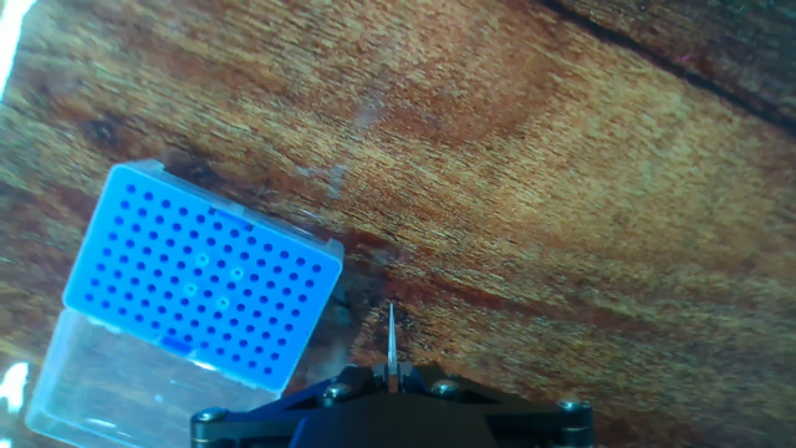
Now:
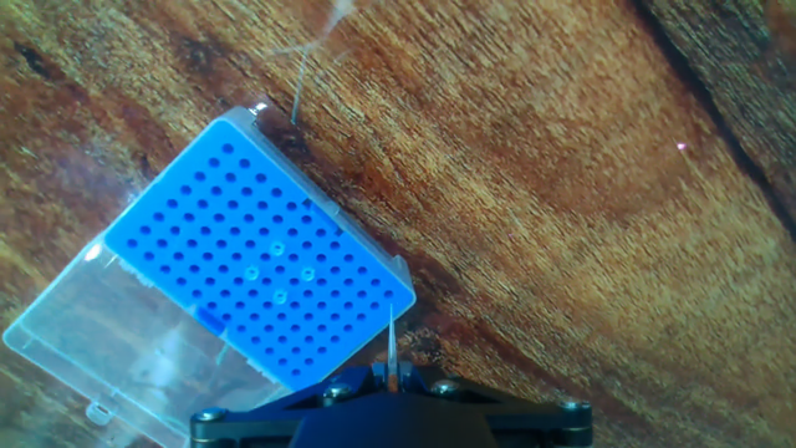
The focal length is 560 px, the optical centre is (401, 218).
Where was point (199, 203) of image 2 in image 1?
[127, 244]
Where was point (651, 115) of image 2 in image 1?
[492, 29]
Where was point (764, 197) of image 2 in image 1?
[641, 57]
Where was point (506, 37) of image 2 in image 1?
[336, 17]
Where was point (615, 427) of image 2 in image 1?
[616, 338]
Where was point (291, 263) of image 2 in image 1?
[221, 269]
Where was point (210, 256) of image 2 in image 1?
[154, 287]
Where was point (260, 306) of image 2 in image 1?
[212, 318]
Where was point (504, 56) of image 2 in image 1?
[341, 33]
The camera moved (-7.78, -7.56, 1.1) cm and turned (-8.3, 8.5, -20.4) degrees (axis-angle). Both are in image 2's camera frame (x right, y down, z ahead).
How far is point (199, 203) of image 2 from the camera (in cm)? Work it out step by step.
Match in image 1: (127, 244)
Lens distortion: small
With the camera's turn undone = (127, 244) rotated by (8.3, -8.5, 20.4) degrees = (35, 39)
Parallax in x = 35 − 199 = -164 px
Pixels from centre = 35 − 401 = -366 px
Depth = (focal length × move right − pixels from centre × move ahead) / parallax = (560 × (-7.78) − (-366) × 1.1) / (-164) = (-4356.8 − (-402.6)) / (-164) = -3954.2 / (-164) = 24.1 cm
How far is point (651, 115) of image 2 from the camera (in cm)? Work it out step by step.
Match in image 1: (492, 29)
Lens distortion: small
With the camera's turn undone = (492, 29) rotated by (8.3, -8.5, 20.4) degrees = (489, -28)
Parallax in x = 489 − 651 = -162 px
Pixels from centre = 489 − 401 = 88 px
Depth = (focal length × move right − pixels from centre × move ahead) / parallax = (560 × (-7.78) − 88 × 1.1) / (-162) = (-4356.8 − 96.8) / (-162) = -4453.6 / (-162) = 27.5 cm
